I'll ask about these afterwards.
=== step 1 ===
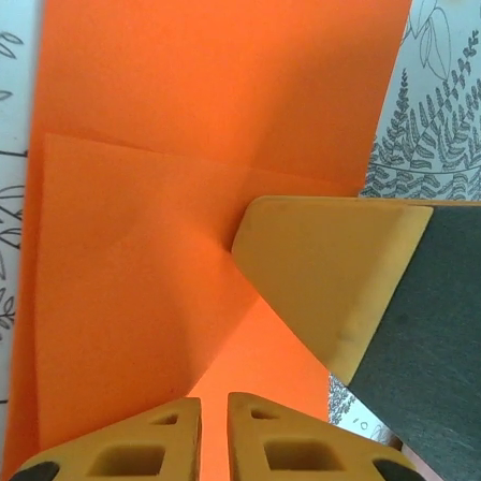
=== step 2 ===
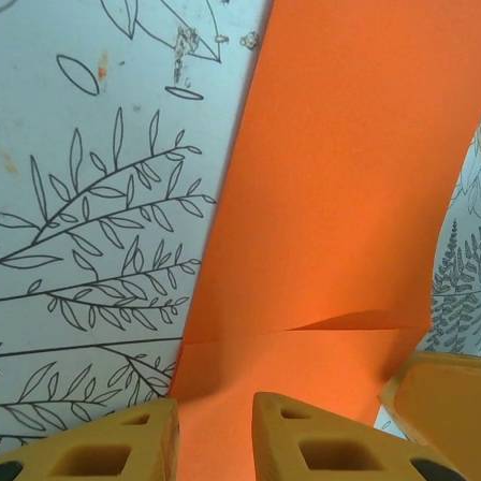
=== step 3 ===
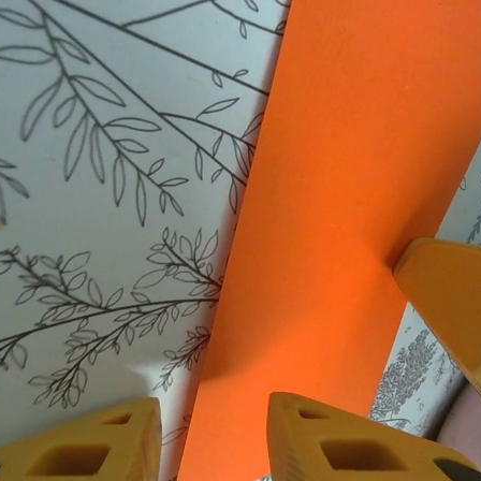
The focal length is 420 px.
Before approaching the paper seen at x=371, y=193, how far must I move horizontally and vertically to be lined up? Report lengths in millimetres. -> Right by 42 millimetres, up by 39 millimetres.
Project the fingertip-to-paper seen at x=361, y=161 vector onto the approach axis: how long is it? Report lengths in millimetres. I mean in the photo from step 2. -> 39 millimetres.
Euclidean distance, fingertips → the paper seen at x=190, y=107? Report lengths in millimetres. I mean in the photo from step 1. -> 66 millimetres.
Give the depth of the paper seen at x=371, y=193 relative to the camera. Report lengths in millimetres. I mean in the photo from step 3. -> 114 millimetres.
